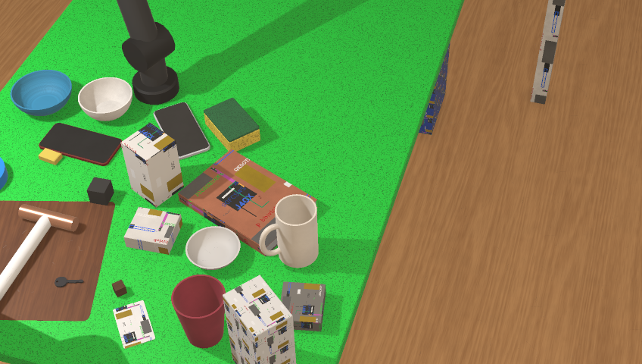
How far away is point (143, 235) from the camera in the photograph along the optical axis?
69.34 inches

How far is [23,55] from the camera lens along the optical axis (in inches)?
143.26

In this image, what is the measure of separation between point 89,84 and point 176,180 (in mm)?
330

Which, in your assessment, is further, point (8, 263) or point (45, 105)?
point (45, 105)

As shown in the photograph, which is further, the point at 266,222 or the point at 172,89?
the point at 172,89

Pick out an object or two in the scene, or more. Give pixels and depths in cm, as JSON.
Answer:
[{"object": "key", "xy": [64, 281], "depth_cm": 172.5}, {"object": "phone", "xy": [182, 130], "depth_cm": 197.5}]

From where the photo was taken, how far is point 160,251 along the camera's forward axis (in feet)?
5.790

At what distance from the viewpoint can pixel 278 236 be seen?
171.0cm

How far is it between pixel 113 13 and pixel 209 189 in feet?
2.077

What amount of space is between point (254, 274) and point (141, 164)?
0.286m

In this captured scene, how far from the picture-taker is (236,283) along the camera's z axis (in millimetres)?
1720

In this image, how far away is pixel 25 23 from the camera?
3.772 metres

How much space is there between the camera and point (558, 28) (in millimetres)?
3156

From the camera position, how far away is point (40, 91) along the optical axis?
2064mm

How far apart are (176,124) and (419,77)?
20.44 inches

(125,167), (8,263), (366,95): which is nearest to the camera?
(8,263)

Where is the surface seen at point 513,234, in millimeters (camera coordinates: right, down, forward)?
(588, 161, 3004)

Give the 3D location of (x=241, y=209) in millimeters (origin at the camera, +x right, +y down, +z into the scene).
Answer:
(-145, 51, 1806)
